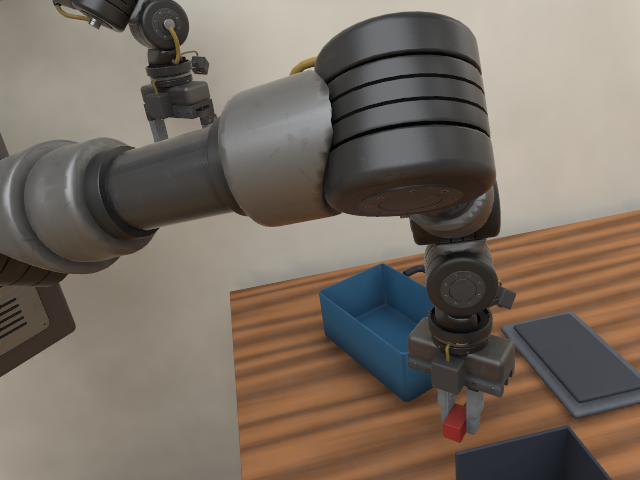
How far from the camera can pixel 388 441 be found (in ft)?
2.395

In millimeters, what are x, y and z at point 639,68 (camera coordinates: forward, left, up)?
(1158, -675, 362)

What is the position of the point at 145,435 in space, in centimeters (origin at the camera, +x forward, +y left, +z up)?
(133.5, 42.5, -47.6)

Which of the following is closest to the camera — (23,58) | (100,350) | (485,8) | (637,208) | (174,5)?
(174,5)

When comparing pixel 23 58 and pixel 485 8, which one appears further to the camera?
pixel 485 8

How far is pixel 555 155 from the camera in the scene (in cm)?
121.1

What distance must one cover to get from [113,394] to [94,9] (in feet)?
2.856

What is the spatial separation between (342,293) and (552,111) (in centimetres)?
62.3

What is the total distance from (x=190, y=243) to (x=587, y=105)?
0.892 m

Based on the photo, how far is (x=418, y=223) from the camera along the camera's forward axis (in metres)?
0.482

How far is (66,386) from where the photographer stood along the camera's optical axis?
123.6 centimetres

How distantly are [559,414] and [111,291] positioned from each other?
0.879 meters

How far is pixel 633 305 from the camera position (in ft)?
3.032

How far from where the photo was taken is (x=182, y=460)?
139.0cm

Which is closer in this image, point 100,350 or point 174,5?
point 174,5

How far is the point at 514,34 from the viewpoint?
1.079 metres

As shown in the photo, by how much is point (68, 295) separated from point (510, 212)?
98.2 centimetres

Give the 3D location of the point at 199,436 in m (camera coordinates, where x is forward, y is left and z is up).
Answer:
(1.367, 0.300, -0.490)

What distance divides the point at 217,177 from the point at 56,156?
0.146m

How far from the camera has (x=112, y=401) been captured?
1276mm

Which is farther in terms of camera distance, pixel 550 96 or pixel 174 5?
pixel 550 96

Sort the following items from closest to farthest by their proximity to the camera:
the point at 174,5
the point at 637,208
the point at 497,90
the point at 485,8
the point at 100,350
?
1. the point at 174,5
2. the point at 485,8
3. the point at 497,90
4. the point at 100,350
5. the point at 637,208

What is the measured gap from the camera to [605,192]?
127.6cm
